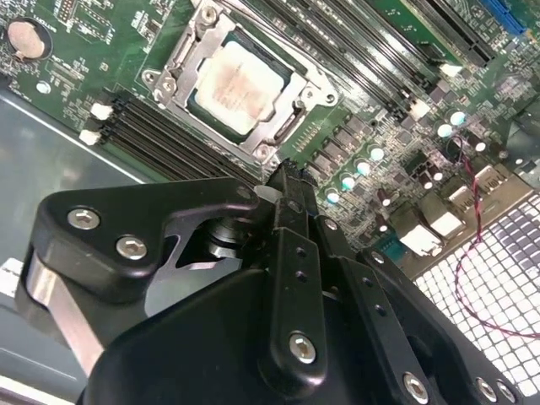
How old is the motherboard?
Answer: I can't tell the motherboard's age from a photo.
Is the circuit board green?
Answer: Yes, the circuit board is green.
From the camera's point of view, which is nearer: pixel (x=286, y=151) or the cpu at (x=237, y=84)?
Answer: the cpu at (x=237, y=84)
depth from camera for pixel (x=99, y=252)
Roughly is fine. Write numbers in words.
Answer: sixty-four millimetres
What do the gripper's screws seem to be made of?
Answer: Silvery metal, perhaps steel.
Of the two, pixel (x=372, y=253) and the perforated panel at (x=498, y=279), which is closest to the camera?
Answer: pixel (x=372, y=253)
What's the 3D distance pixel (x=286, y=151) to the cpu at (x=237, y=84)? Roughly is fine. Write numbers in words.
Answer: fifty-four millimetres
